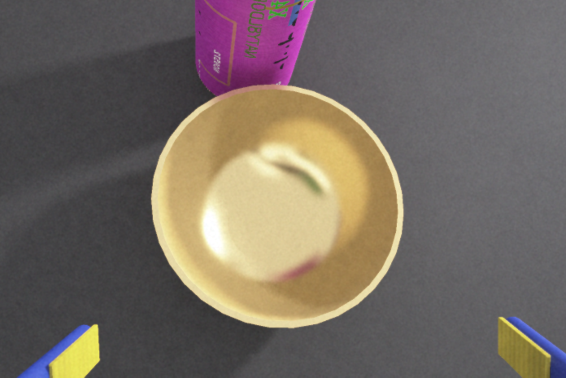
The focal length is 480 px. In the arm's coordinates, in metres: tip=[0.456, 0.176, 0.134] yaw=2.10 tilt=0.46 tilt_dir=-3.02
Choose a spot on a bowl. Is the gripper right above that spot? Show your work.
Bowl: at (277, 206)
Going straight down, the gripper lands at: (243, 349)
Offset right in the picture ≈ 0.020 m
Offset up in the picture ≈ 0.083 m
Picture right, in the arm's axes = (cos(yaw), sin(yaw)) = (cos(2.10), sin(2.10)) = (-0.505, 0.863)
Picture up, in the arm's axes = (-sin(yaw), cos(yaw)) = (-0.863, -0.505)
Move = offset right × picture right + offset up × picture up = 0.020 × (-0.505, 0.863) + 0.083 × (-0.863, -0.505) = (-0.082, -0.025) m
New position = tip + move = (0.456, 0.176) + (-0.082, -0.025) = (0.374, 0.151) m
Distance to move = √((-0.082)² + (-0.025)²) = 0.086 m
Lined up (within 0.02 m)? 0.086 ≥ 0.02, so no
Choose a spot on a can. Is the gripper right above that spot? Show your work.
Can: at (250, 34)
Going straight down, the gripper lands at: (243, 349)
Offset right in the picture ≈ -0.006 m
Offset up in the picture ≈ 0.153 m
Picture right, in the arm's axes = (cos(yaw), sin(yaw)) = (cos(2.10), sin(2.10)) = (-0.505, 0.863)
Picture up, in the arm's axes = (-sin(yaw), cos(yaw)) = (-0.863, -0.505)
Move = offset right × picture right + offset up × picture up = -0.006 × (-0.505, 0.863) + 0.153 × (-0.863, -0.505) = (-0.129, -0.082) m
New position = tip + move = (0.456, 0.176) + (-0.129, -0.082) = (0.327, 0.094) m
Distance to move = √((-0.129)² + (-0.082)²) = 0.153 m
Lined up (within 0.02 m)? 0.153 ≥ 0.02, so no
